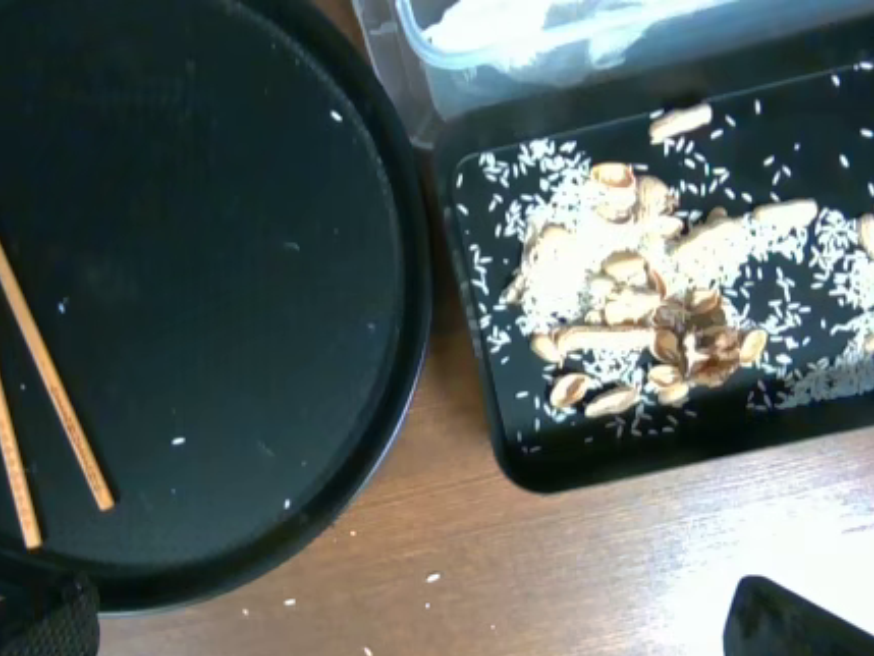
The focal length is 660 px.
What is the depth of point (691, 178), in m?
0.346
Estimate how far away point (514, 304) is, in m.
0.352
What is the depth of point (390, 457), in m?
0.363
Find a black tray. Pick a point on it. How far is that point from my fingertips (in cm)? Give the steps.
Where the fingertips would meet: at (406, 607), depth ≈ 9.5 cm
Black tray: at (824, 78), depth ≈ 34.2 cm
Ahead = object depth - fingertip depth = 34.2 - 9.5 = 24.7 cm
Right of the fingertips ≈ 21.7 cm
Down from the fingertips ≈ -18.4 cm
Total distance = √(ahead² + right² + down²) = √(24.7² + 21.7² + (-18.4)²) = 37.7 cm
